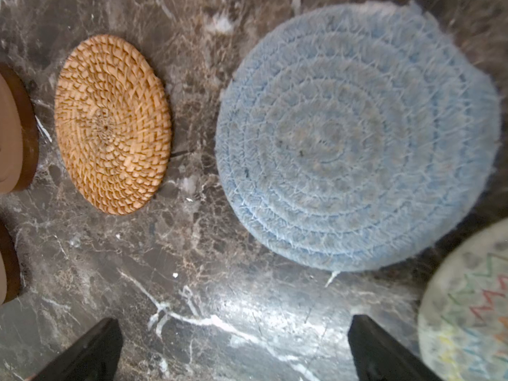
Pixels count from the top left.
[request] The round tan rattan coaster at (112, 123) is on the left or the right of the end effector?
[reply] Left
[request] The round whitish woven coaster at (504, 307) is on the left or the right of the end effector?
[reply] Right
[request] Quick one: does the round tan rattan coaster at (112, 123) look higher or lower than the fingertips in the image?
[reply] Higher
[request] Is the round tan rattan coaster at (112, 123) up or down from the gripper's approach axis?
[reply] Up
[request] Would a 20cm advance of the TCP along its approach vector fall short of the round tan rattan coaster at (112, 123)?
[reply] No
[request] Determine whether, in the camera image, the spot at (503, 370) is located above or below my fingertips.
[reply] Below
